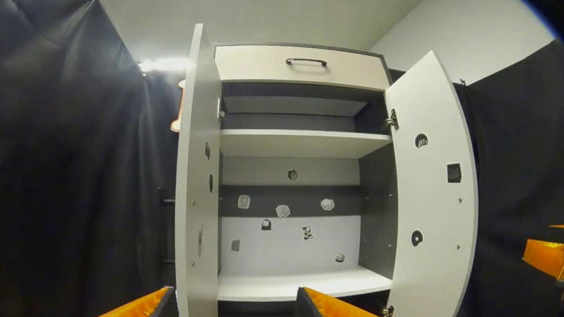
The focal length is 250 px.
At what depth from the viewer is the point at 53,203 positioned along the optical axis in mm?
415

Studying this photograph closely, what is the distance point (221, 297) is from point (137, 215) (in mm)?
637

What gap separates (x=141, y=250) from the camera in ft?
2.77

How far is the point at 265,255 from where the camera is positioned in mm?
790

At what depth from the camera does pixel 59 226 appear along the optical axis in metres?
0.42

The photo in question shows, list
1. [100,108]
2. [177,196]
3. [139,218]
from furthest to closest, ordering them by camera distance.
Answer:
[139,218]
[100,108]
[177,196]

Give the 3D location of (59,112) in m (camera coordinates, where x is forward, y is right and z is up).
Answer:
(0.443, -0.581, 0.167)

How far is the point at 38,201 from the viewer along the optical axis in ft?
1.18

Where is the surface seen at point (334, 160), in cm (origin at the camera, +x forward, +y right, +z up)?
(89.5, 19.5, -0.7)

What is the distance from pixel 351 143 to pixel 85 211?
0.85 m

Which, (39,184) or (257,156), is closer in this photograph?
(39,184)

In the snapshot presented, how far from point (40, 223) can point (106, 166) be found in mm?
391

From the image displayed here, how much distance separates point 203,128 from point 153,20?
2089 millimetres

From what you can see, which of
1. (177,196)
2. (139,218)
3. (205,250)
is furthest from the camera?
(139,218)

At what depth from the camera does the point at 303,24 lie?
201.1 centimetres

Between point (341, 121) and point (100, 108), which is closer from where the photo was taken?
point (100, 108)

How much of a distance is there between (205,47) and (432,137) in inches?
19.83

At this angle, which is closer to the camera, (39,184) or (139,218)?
(39,184)

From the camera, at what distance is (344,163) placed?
0.90m

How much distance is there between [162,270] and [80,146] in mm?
674

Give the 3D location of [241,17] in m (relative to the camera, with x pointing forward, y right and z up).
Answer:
(1.861, -0.288, 1.472)

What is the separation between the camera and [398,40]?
2.07 meters

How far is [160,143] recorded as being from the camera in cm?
98.8
